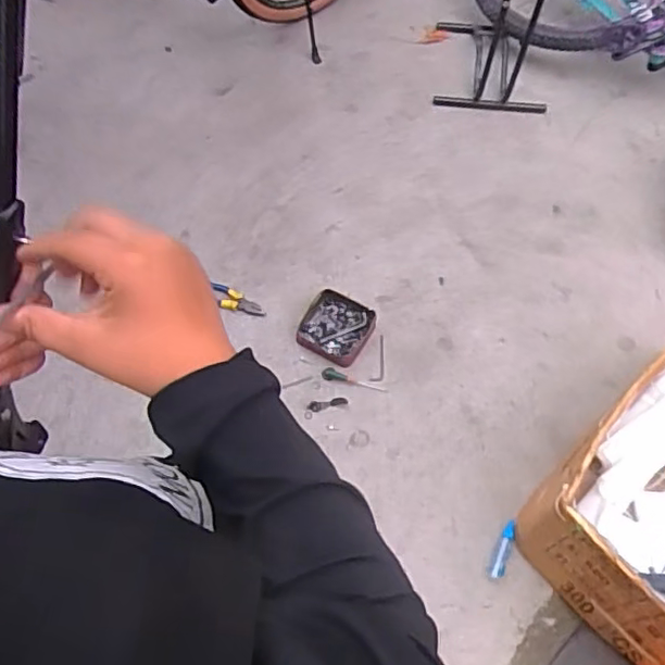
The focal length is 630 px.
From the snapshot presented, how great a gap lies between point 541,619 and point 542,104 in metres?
1.413

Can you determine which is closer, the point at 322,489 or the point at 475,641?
the point at 322,489

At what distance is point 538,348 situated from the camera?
4.926 feet

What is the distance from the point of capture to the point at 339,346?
148.8 centimetres

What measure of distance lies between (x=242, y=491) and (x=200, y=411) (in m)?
0.049

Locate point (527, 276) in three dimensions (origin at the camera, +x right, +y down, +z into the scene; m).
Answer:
(0.500, -0.143, 1.618)

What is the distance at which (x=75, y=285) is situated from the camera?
361 mm

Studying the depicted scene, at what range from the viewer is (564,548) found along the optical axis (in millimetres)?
1130

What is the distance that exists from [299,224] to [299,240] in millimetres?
57

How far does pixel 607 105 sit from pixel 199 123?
1.203 meters

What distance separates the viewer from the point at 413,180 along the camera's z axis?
1757 mm

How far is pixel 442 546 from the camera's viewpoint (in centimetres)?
130.8

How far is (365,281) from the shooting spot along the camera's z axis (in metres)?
1.598

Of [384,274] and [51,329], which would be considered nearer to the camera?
[51,329]

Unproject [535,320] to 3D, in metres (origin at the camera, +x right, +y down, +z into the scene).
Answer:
(0.495, -0.030, 1.542)

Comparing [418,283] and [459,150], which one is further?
[459,150]

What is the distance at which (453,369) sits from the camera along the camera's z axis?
1.483 meters

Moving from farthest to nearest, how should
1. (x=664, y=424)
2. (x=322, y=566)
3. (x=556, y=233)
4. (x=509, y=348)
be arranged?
(x=556, y=233), (x=509, y=348), (x=664, y=424), (x=322, y=566)

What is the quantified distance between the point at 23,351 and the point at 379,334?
116.2 centimetres

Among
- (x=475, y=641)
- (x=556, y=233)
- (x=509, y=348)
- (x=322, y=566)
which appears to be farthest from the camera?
(x=556, y=233)

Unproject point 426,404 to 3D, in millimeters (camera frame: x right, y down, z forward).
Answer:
(214, 165, 1441)

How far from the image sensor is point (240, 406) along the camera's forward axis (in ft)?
1.097

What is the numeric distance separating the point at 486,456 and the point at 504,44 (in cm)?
127.7
